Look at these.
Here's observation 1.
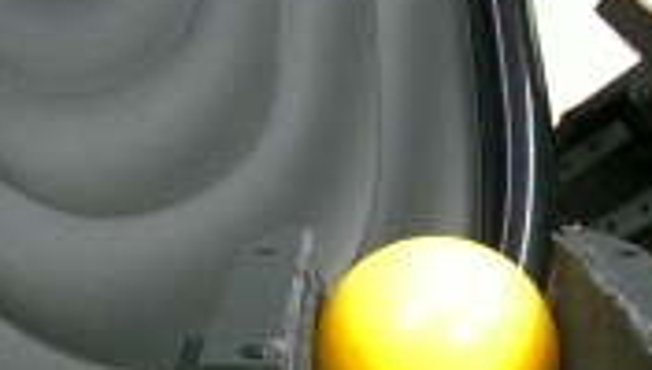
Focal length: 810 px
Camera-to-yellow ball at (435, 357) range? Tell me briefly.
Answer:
Approximately 8.8 centimeters.
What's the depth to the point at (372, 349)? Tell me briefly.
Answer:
Close to 9.0 centimeters.
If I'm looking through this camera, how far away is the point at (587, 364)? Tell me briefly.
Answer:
Looks like 8.7 centimeters.
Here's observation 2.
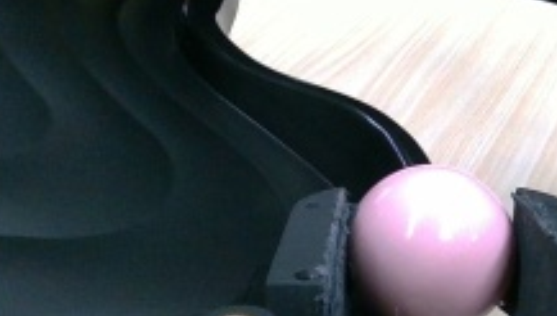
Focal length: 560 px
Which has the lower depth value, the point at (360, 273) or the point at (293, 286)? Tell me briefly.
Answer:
Pretty sure it's the point at (293, 286).
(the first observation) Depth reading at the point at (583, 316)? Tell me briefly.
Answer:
8.9 centimeters.
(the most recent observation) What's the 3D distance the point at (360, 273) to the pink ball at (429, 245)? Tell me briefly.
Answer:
roughly 1.4 centimeters
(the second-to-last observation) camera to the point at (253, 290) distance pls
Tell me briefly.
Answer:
Close to 8.8 centimeters.
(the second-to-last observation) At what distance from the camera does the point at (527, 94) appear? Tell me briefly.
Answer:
Around 15.1 centimeters.
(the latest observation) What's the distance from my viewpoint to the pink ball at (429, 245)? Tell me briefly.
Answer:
I'd say 8.7 centimeters.
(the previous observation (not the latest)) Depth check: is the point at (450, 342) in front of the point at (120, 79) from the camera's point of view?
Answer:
Yep.
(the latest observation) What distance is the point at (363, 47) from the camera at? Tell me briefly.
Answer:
Around 40.5 centimeters.
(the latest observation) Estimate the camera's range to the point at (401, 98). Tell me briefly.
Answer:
About 35.6 centimeters from the camera.
